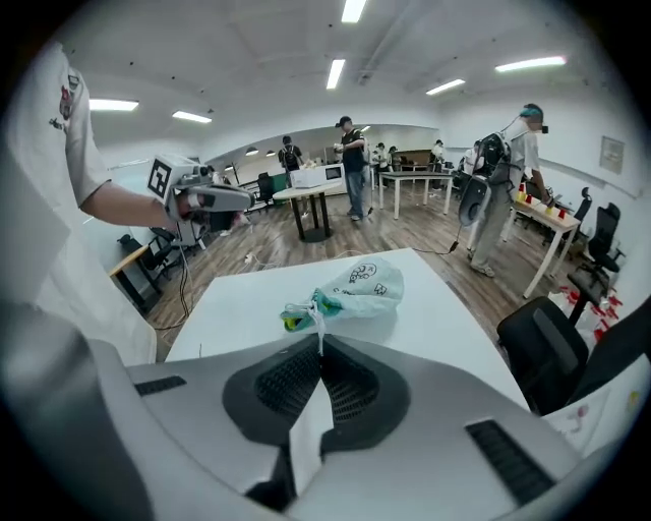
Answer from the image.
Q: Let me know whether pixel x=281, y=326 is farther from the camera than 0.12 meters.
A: Yes.
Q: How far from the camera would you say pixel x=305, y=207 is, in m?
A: Around 3.80 meters.
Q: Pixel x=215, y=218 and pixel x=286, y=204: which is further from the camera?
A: I'd go with pixel x=286, y=204.
